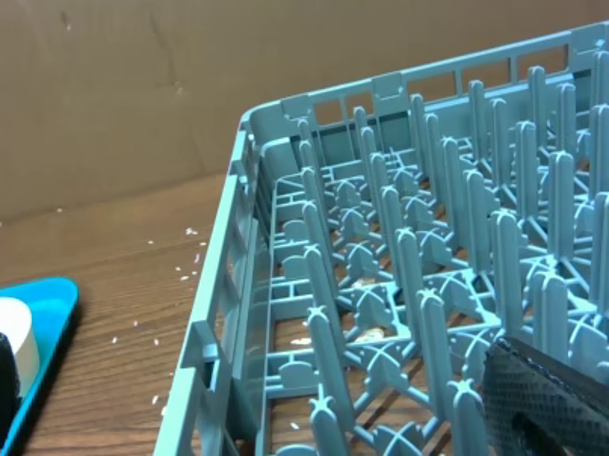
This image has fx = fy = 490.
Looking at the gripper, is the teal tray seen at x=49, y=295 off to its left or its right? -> Left.
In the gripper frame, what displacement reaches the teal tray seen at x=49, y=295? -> 19.5 cm to the left, then 22.5 cm down, then 31.3 cm forward.
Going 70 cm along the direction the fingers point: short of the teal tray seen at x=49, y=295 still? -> Nope.
